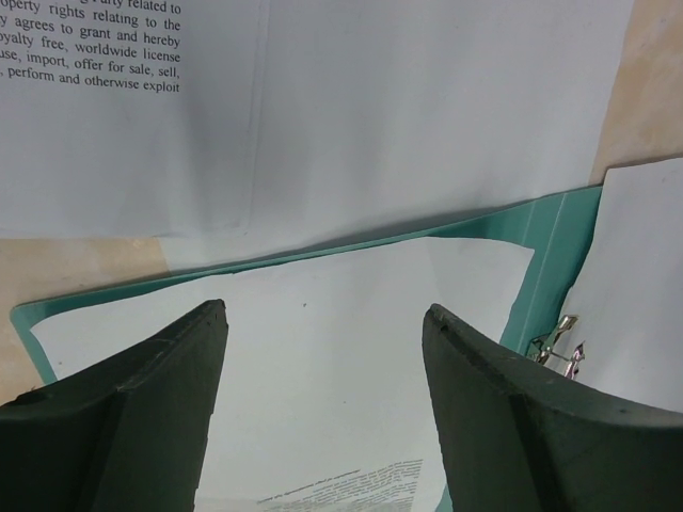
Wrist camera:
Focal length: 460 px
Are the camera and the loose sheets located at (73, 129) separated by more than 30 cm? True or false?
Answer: False.
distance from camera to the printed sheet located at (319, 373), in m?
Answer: 0.241 m.
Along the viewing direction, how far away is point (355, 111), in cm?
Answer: 17.1 cm.
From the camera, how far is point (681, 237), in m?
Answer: 0.304 m.
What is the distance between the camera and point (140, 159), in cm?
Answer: 15.1 cm.
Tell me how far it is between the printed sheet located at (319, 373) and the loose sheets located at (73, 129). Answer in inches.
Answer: 6.3 in.
